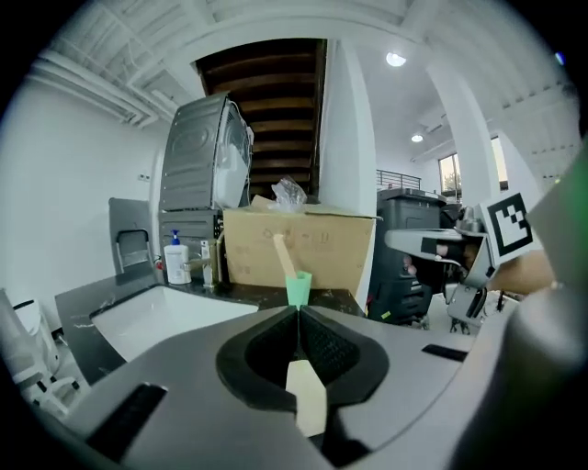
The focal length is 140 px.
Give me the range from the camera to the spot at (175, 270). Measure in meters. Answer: 0.408 meters
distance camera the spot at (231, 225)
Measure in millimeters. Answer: 451 millimeters
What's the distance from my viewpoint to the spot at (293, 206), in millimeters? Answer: 539 millimeters
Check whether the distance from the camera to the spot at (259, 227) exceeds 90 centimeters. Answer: No
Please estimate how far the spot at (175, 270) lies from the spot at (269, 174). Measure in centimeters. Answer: 198.4 centimeters
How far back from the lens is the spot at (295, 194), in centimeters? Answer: 57.9 centimeters
